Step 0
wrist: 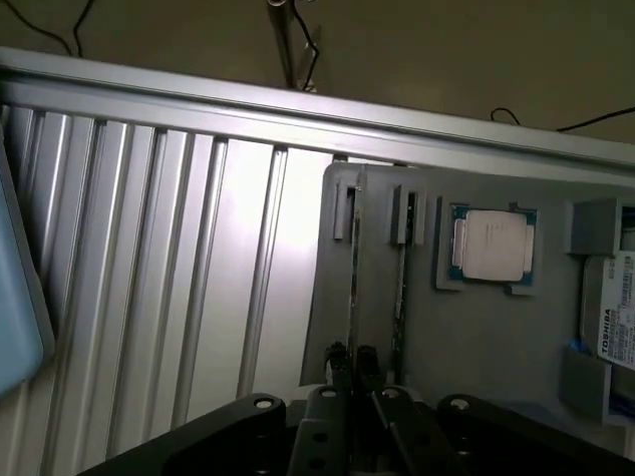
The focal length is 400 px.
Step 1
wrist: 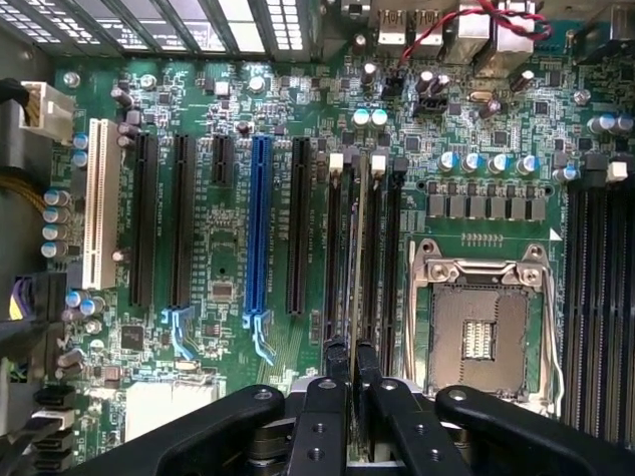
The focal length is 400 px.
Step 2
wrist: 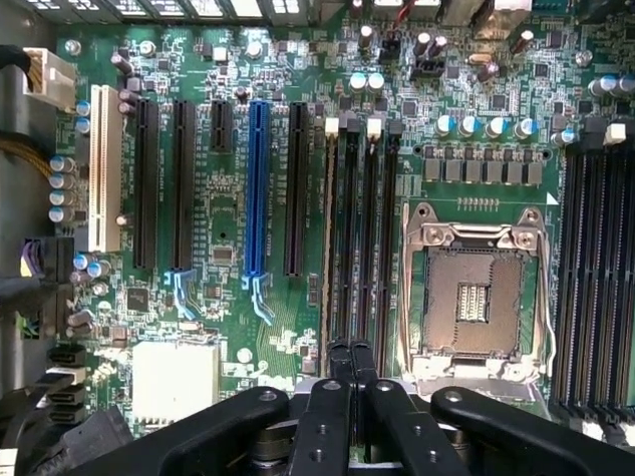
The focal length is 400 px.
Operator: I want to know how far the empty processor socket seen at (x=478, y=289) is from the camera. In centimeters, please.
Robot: 20.7 cm
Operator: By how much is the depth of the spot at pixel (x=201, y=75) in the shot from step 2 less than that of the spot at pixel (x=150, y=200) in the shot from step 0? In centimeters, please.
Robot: 4.4 cm
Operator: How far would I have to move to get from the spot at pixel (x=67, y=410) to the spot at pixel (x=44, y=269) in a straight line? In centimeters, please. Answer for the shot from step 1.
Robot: 7.6 cm
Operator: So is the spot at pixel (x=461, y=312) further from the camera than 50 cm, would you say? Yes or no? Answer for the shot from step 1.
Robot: No
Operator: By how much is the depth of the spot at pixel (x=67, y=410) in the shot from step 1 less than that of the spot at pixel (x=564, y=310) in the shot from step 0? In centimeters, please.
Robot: 4.3 cm
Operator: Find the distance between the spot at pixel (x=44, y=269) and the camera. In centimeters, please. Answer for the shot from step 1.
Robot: 21.2 cm
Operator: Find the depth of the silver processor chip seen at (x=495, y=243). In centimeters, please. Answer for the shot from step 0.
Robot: 23.6 cm
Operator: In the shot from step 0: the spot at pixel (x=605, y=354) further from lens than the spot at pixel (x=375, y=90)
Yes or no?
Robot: No
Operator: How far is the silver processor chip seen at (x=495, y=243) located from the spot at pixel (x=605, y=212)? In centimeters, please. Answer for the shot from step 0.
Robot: 6.1 cm
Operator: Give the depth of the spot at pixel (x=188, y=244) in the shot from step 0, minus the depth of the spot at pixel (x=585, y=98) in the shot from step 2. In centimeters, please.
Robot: 5.1 cm
